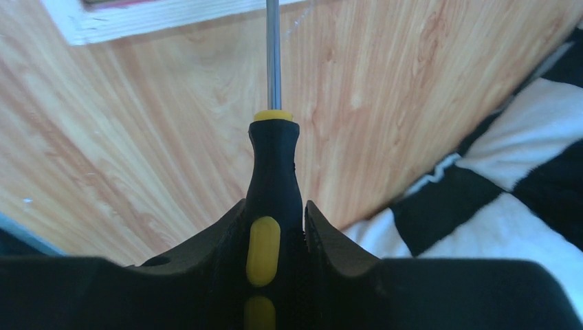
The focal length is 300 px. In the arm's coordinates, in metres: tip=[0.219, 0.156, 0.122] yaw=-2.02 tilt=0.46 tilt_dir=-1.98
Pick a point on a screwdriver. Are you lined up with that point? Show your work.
Screwdriver: at (272, 216)
Going straight down, the gripper lands at: (215, 91)
Error right in the image ≈ -0.011 m (measured parallel to the ground, though from here the point appears right of the landing spot)
Error up in the image ≈ 0.030 m (measured parallel to the ground, though from here the point appears below the landing spot)
Image right, in the arm's axes = (cos(yaw), sin(yaw)) = (cos(-2.02), sin(-2.02)) = (-0.434, -0.901)
Image up, in the arm's axes = (-sin(yaw), cos(yaw)) = (0.901, -0.434)
Move = error right × image right + error up × image up = -0.011 × (-0.434, -0.901) + 0.030 × (0.901, -0.434) = (0.032, -0.003) m
Goal = tip + move = (0.219, 0.156) + (0.032, -0.003) = (0.251, 0.153) m
Distance to move = √(0.032² + (-0.003)²) = 0.032 m
Lined up (within 0.02 m)? 0.032 ≥ 0.02, so no
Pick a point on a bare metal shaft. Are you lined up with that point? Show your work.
Bare metal shaft: at (273, 64)
Going straight down, the gripper lands at: (215, 91)
Error right in the image ≈ 0.019 m
Error up in the image ≈ 0.051 m
Image right, in the arm's axes = (cos(yaw), sin(yaw)) = (cos(-2.02), sin(-2.02)) = (-0.434, -0.901)
Image up, in the arm's axes = (-sin(yaw), cos(yaw)) = (0.901, -0.434)
Move = error right × image right + error up × image up = 0.019 × (-0.434, -0.901) + 0.051 × (0.901, -0.434) = (0.038, -0.039) m
Goal = tip + move = (0.219, 0.156) + (0.038, -0.039) = (0.257, 0.117) m
Distance to move = √(0.038² + (-0.039)²) = 0.054 m
Lined up (within 0.02 m)? 0.054 ≥ 0.02, so no
